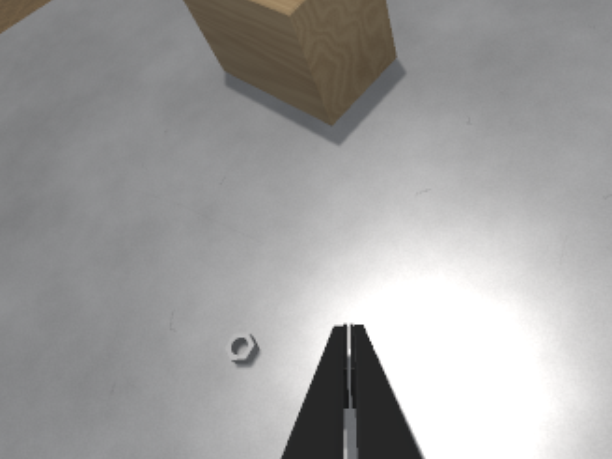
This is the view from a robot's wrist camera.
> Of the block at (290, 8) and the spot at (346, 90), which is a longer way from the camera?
The spot at (346, 90)
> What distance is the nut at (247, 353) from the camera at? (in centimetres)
Roughly 17.2 cm
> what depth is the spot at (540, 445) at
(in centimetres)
Roughly 13.3 cm
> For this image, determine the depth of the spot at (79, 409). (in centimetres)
Roughly 18.8 cm
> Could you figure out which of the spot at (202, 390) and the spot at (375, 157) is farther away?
The spot at (375, 157)
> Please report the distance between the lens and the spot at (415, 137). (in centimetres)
Roughly 20.5 cm
